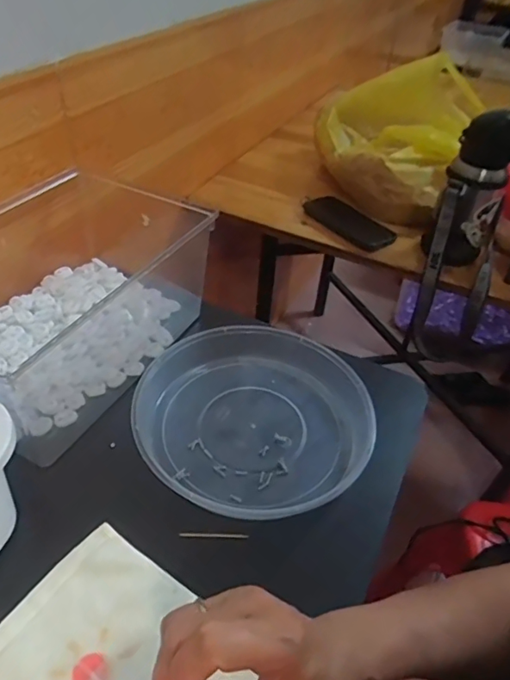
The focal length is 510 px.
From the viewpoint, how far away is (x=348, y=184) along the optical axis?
3.091 ft

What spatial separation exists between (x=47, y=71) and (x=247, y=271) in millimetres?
755

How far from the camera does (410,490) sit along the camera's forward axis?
4.898 feet

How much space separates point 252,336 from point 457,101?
880 millimetres

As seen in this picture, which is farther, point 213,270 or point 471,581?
point 213,270

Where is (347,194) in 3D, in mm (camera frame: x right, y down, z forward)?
(172, -270, 947)

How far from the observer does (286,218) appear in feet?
3.000

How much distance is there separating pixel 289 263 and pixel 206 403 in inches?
52.28

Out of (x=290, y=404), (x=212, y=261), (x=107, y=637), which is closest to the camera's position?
(x=107, y=637)

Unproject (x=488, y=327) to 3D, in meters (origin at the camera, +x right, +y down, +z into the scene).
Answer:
(0.797, -0.043, 1.743)

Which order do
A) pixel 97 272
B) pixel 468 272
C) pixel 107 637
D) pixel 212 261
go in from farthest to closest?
pixel 212 261
pixel 468 272
pixel 97 272
pixel 107 637

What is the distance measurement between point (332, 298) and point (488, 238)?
102.2cm

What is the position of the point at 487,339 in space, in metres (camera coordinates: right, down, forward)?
(0.813, -0.002, 1.786)

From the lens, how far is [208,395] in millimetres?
563

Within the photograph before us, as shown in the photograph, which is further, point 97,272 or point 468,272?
point 468,272

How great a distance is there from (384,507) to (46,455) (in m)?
0.340

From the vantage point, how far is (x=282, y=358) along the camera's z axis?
599mm

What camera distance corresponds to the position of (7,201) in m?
0.555

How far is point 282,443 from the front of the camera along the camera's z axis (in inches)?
20.35

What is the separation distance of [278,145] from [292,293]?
81.5 centimetres

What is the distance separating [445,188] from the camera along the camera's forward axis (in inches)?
29.78

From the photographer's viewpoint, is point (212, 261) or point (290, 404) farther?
point (212, 261)

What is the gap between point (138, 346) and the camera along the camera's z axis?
59.5 cm
